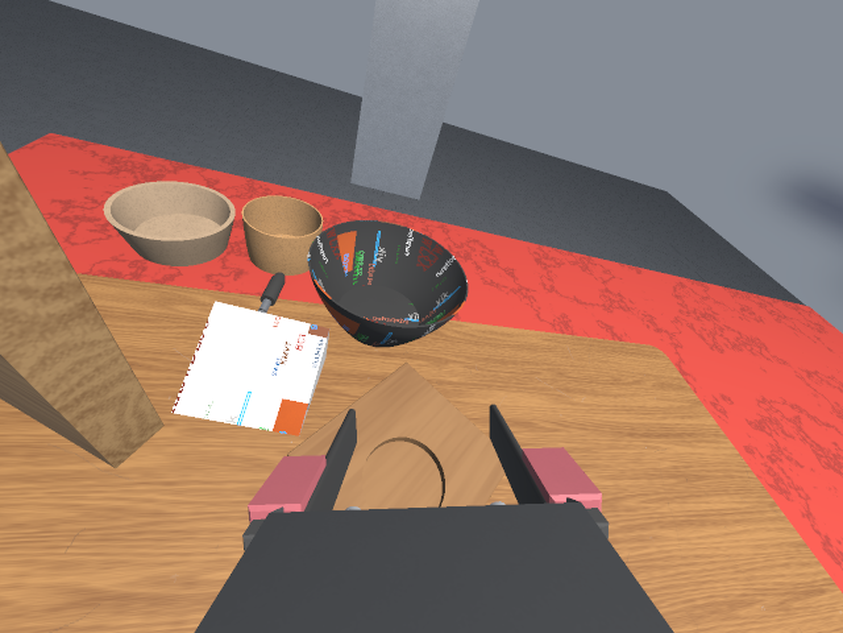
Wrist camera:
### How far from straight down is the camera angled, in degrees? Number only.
47

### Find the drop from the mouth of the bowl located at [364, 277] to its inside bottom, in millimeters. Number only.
54

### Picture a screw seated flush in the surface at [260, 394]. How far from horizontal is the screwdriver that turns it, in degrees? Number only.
61

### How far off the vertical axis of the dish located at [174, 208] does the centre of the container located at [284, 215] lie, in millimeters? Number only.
86

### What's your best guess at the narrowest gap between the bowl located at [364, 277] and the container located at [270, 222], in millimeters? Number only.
26

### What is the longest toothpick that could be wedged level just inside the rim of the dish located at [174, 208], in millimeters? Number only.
82

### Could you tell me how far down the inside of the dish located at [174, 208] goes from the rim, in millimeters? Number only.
26

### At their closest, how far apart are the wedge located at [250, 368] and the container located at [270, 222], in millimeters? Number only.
78

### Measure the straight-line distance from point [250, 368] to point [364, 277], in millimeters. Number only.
133

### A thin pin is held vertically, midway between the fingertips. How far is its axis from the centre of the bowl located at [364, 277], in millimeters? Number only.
140

